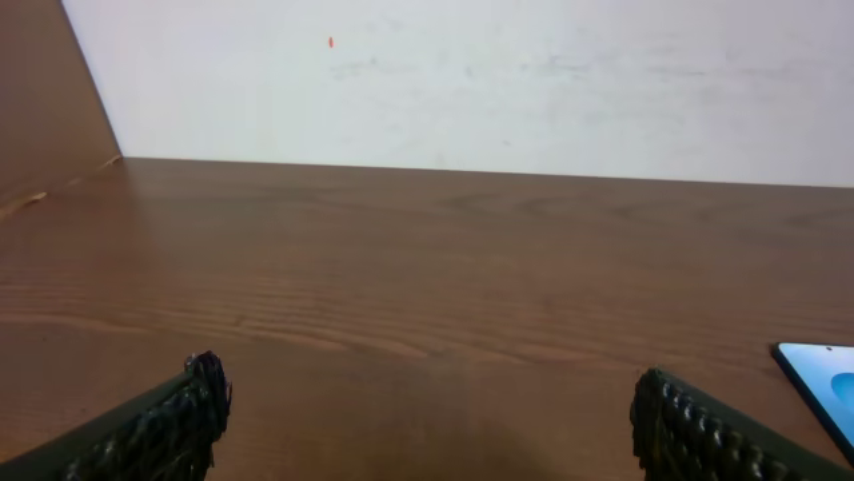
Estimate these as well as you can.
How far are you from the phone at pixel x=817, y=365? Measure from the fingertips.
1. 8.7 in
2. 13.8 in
2
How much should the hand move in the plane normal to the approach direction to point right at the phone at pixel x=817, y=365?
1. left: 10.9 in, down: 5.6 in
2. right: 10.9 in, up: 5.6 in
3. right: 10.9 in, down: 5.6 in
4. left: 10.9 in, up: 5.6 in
3
